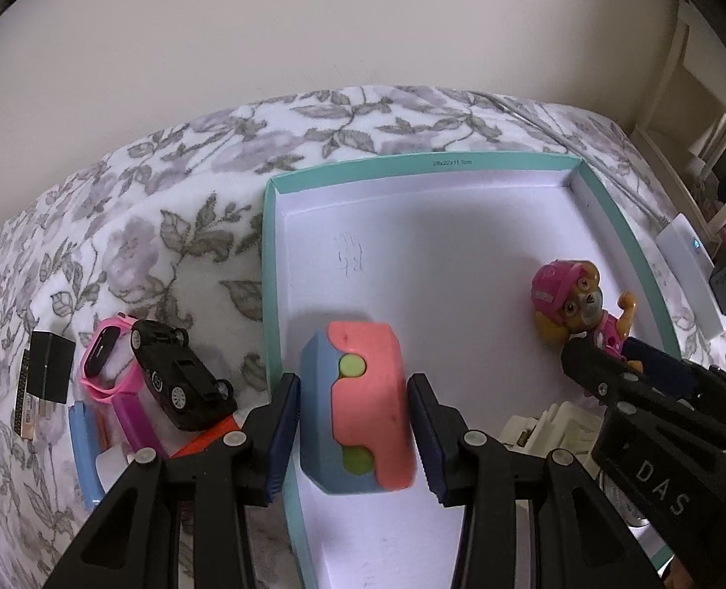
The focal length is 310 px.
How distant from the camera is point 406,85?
258mm

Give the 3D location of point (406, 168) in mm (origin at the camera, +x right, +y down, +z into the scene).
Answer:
(27, -76, 171)

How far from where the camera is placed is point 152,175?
0.221 meters

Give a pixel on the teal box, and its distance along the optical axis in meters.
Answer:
(268, 260), 0.140 meters

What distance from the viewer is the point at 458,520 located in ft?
0.348

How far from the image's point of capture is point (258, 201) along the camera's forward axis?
192 millimetres

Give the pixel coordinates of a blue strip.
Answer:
[82,454]

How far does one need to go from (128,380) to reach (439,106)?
1.064ft

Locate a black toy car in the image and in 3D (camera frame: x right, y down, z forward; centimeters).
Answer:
(182, 375), at (-8.4, 3.7, 12.0)

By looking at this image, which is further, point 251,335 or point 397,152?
point 397,152

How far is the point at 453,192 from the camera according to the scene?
7.29 inches

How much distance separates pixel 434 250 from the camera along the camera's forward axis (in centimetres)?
16.7

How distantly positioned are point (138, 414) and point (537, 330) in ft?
0.737

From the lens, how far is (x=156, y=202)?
19.9cm

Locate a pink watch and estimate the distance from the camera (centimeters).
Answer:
[104, 355], 14.2 centimeters

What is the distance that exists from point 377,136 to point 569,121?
23.8 cm

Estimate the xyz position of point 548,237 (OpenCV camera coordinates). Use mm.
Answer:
(122, -38, 170)

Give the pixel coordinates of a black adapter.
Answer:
(47, 364)

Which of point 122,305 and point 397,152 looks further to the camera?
point 397,152

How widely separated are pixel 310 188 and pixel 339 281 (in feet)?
0.195

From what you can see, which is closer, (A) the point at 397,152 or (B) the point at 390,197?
(B) the point at 390,197

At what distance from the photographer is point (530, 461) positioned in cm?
6.7
